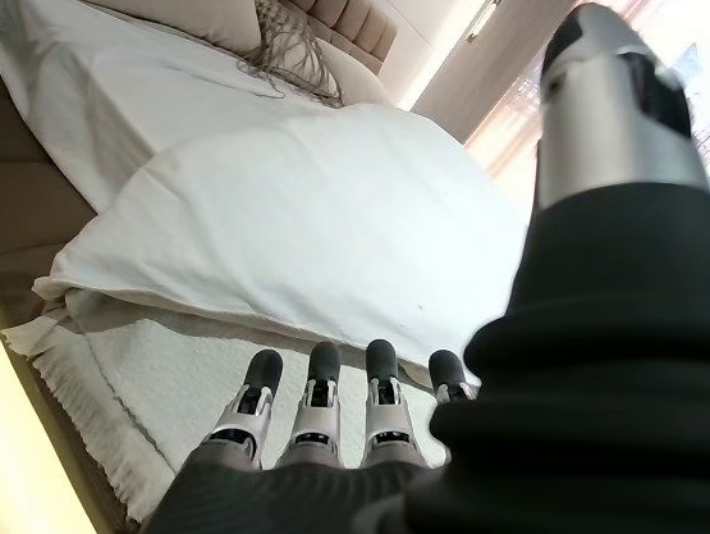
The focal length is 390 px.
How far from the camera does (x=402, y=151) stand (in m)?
0.89

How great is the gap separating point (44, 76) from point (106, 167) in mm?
234

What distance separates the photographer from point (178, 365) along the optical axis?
1.348ft

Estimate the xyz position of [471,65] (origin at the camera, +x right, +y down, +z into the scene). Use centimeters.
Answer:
(83.7, -143.5, 277.9)

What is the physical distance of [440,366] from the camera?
13.3 centimetres

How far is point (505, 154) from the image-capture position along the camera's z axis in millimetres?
2987

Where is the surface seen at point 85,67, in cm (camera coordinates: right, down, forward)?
(-44.9, -33.4, 64.4)

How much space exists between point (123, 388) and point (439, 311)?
36.4 centimetres

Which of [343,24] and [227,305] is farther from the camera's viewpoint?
[343,24]

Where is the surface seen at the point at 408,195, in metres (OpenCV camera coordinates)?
(0.105, -0.137, 0.739)

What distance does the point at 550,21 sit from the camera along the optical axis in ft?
8.36

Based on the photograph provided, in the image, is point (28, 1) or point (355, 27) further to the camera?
point (355, 27)

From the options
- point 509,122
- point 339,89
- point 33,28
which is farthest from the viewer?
point 509,122

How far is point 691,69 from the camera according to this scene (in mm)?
2444

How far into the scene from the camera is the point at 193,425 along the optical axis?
391 millimetres

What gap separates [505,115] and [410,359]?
9.523 feet

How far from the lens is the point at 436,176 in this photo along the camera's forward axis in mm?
902

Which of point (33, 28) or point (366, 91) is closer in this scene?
point (33, 28)

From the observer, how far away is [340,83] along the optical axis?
59.59 inches

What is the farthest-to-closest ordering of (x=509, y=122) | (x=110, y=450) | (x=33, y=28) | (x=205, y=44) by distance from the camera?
(x=509, y=122)
(x=205, y=44)
(x=33, y=28)
(x=110, y=450)

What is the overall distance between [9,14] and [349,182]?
766mm

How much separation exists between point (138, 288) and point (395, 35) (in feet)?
7.11

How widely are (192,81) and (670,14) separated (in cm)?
299.8
